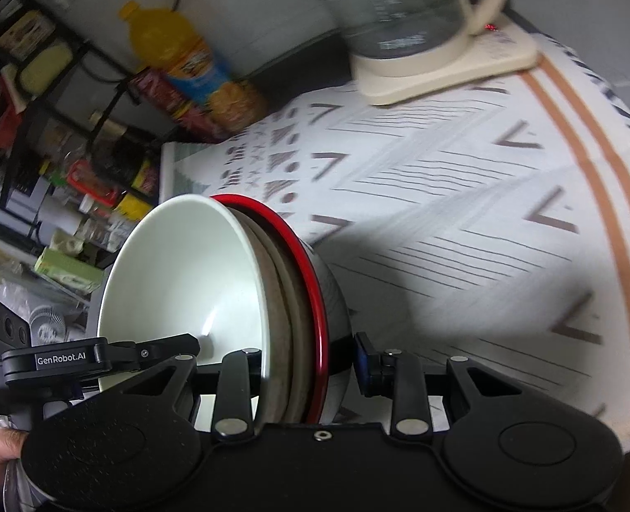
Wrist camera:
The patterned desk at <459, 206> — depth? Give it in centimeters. 22.3
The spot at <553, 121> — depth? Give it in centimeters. 19.8
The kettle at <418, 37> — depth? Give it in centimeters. 22.8
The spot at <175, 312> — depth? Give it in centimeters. 21.0
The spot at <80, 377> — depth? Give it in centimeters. 16.3
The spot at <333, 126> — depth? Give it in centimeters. 33.2
